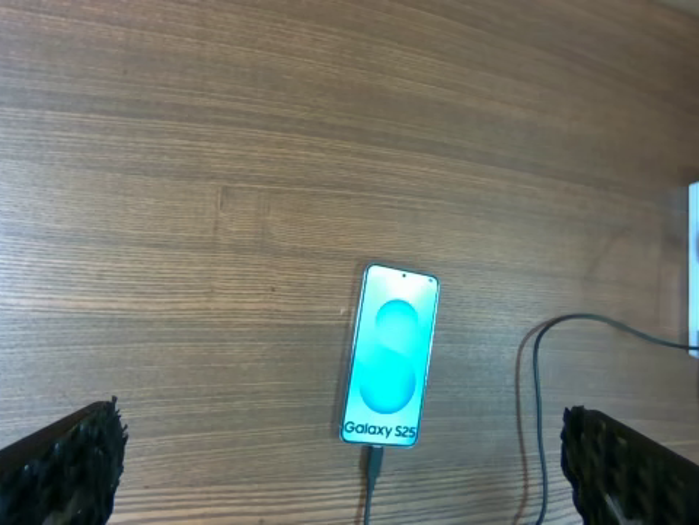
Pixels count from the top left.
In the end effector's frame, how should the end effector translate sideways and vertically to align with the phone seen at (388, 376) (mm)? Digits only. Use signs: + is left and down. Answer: (-30, 185)
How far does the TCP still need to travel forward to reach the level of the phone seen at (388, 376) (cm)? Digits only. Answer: 24.0
